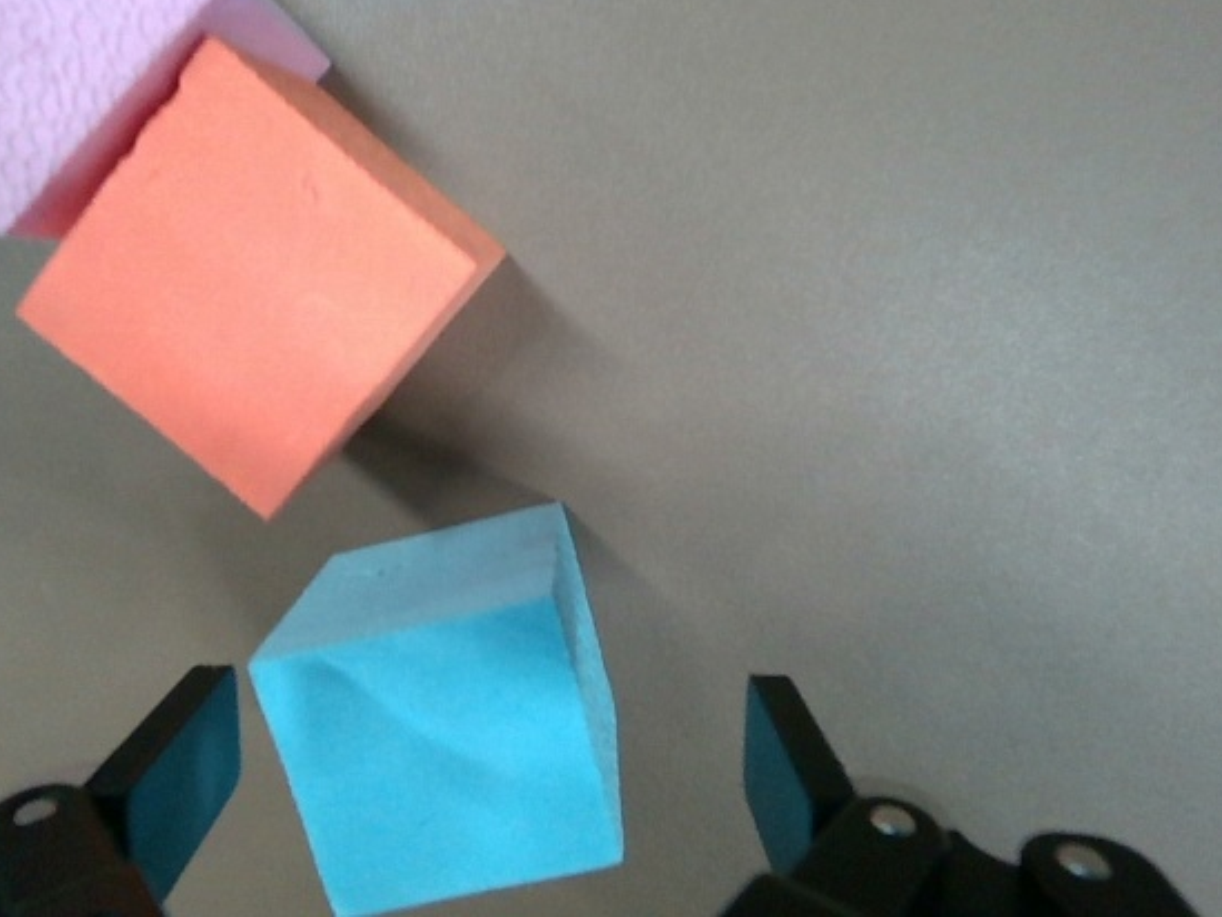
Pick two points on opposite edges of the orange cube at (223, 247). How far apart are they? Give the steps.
True span: about 6.1 cm
Edge pixels: (120, 162), (392, 386)
Apparent span = sqrt((392 - 120)^2 + (386 - 162)^2) = 352 px
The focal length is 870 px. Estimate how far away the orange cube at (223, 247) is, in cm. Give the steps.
Depth = focal length * true span / apparent span = 870 * 6.1 / 352 = 15.1 cm
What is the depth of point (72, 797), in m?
0.107
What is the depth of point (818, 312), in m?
0.206
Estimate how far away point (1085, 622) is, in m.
0.217
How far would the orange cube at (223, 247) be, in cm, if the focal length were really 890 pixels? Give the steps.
Depth = focal length * true span / apparent span = 890 * 6.1 / 352 = 15.4 cm
